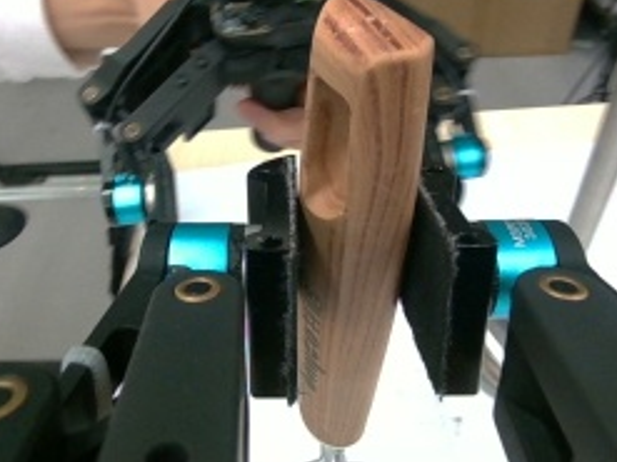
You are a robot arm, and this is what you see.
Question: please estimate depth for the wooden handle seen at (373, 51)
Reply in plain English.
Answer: The wooden handle seen at (373, 51) sits 7.1 cm from the camera.

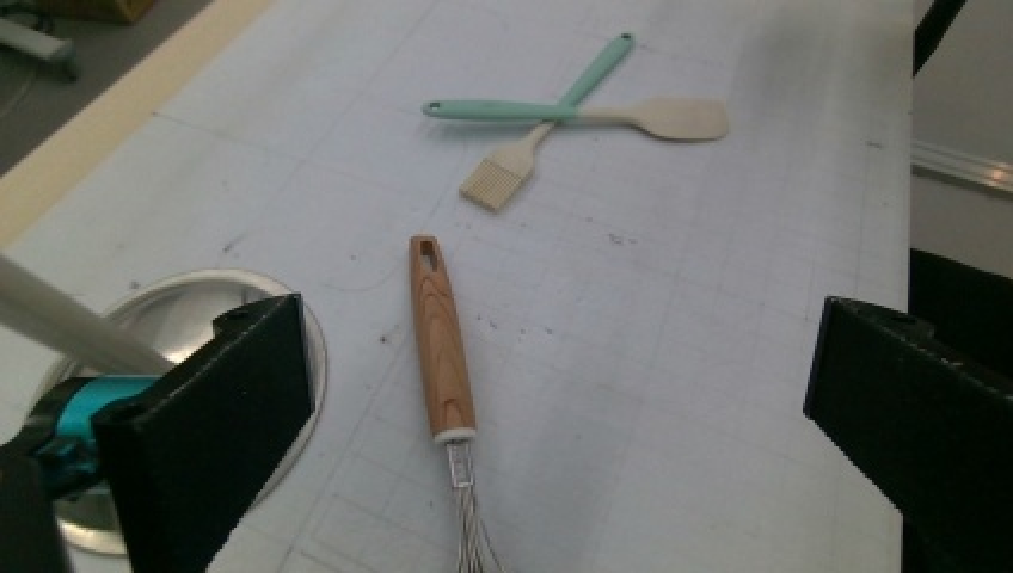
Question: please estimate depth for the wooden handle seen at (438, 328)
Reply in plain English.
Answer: The wooden handle seen at (438, 328) sits 26.1 cm from the camera.

